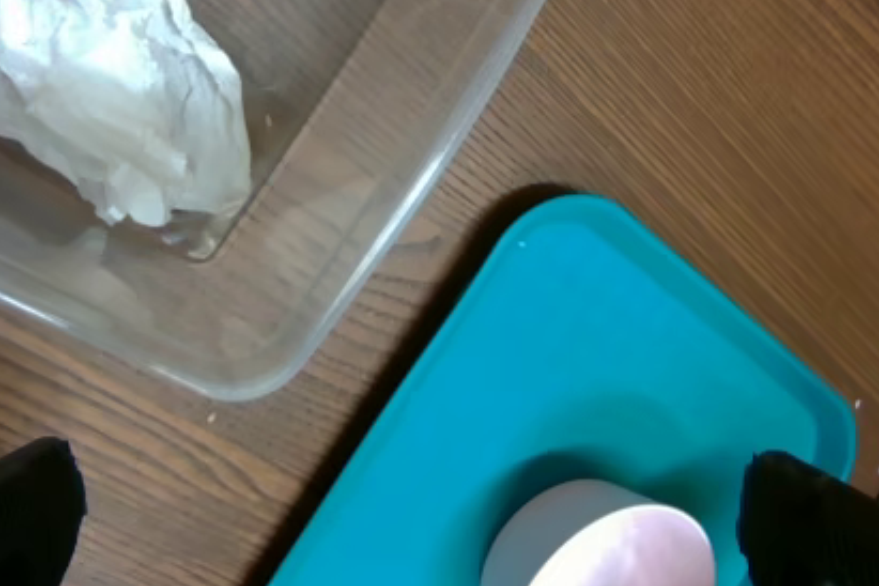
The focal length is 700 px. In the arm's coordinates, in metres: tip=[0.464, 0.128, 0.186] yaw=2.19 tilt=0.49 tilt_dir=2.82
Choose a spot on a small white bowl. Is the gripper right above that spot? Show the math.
Small white bowl: at (597, 550)
Spot straight below the gripper: (213, 237)
Gap right in the image ≈ 0.156 m
Gap up in the image ≈ -0.144 m
Image right, in the arm's axes = (cos(yaw), sin(yaw)) = (cos(2.19), sin(2.19)) = (-0.580, 0.814)
Image up, in the arm's axes = (-sin(yaw), cos(yaw)) = (-0.814, -0.580)
Move = gap right × image right + gap up × image up = 0.156 × (-0.580, 0.814) + (-0.144) × (-0.814, -0.580) = (0.027, 0.211) m
Target = tip + move = (0.464, 0.128) + (0.027, 0.211) = (0.491, 0.339) m
Length of the move = √(0.027² + 0.211²) = 0.213 m
Lined up (within 0.02 m)? 0.213 ≥ 0.02, so no
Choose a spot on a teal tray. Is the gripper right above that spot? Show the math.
Teal tray: at (597, 371)
Spot straight below the gripper: (213, 237)
Gap right in the image ≈ 0.184 m
Gap up in the image ≈ -0.080 m
Image right, in the arm's axes = (cos(yaw), sin(yaw)) = (cos(2.19), sin(2.19)) = (-0.580, 0.814)
Image up, in the arm's axes = (-sin(yaw), cos(yaw)) = (-0.814, -0.580)
Move = gap right × image right + gap up × image up = 0.184 × (-0.580, 0.814) + (-0.080) × (-0.814, -0.580) = (-0.042, 0.196) m
Target = tip + move = (0.464, 0.128) + (-0.042, 0.196) = (0.422, 0.324) m
Length of the move = √((-0.042)² + 0.196²) = 0.200 m
Lined up (within 0.02 m)? 0.200 ≥ 0.02, so no
